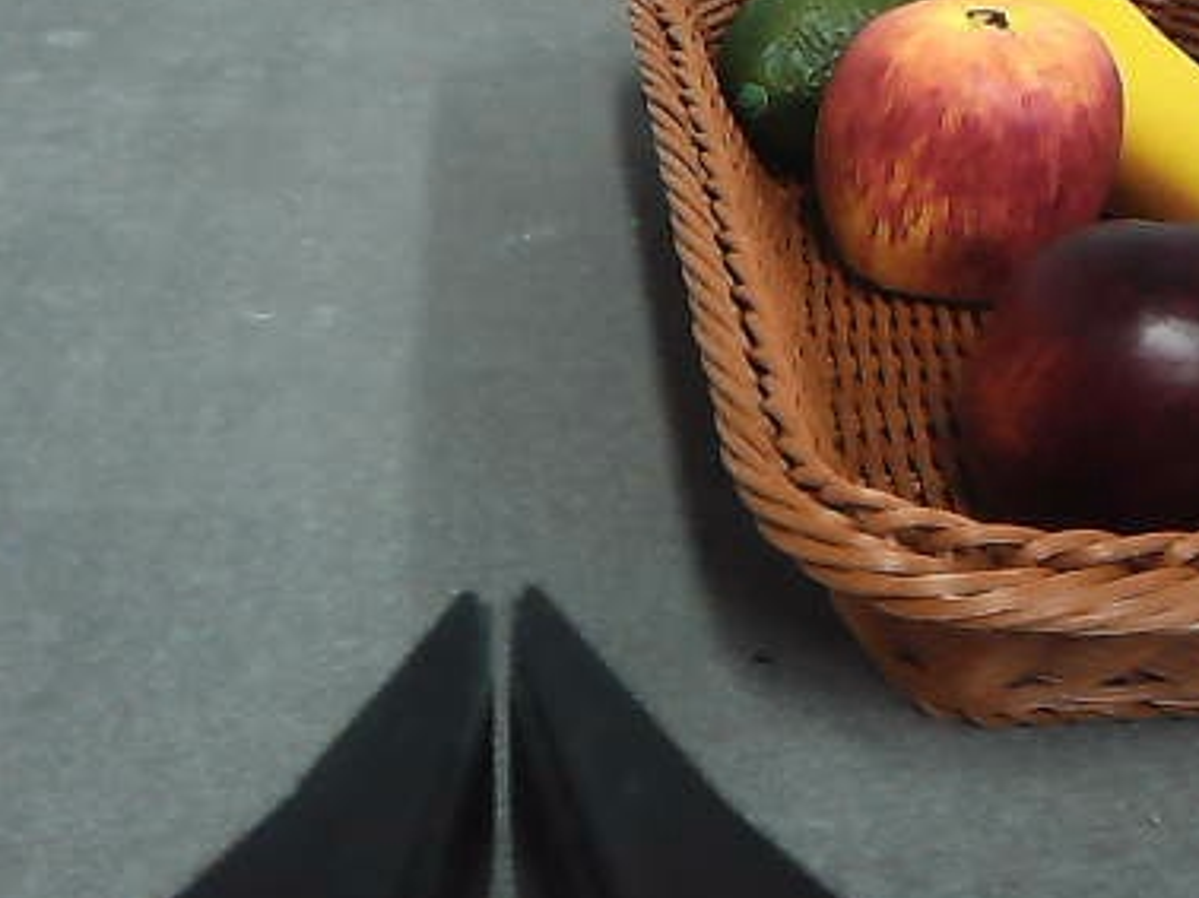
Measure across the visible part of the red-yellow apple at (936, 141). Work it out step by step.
Physical size ≈ 6.6 cm
Edge pixels: (821, 125), (1116, 167)
Apparent size = √((1116 - 821)² + (167 - 125)²) = 298 px
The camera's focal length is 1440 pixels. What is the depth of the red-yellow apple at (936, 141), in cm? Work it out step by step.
Depth = focal length · physical size / apparent size = 1440 · 6.6 / 298 = 31.9 cm
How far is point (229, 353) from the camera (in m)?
0.360
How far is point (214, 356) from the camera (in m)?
0.359
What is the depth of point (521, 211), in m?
0.418
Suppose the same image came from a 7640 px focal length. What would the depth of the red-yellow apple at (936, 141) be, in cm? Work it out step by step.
Depth = focal length · physical size / apparent size = 7640 · 6.6 / 298 = 169.2 cm
